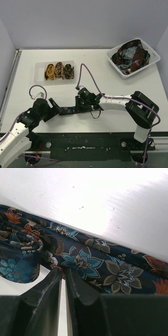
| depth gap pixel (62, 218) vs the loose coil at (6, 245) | 21mm |
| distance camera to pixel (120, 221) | 125mm |
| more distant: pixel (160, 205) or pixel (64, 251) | Pixel (64, 251) |
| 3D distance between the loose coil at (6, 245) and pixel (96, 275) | 82mm |
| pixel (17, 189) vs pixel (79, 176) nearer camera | Pixel (79, 176) |
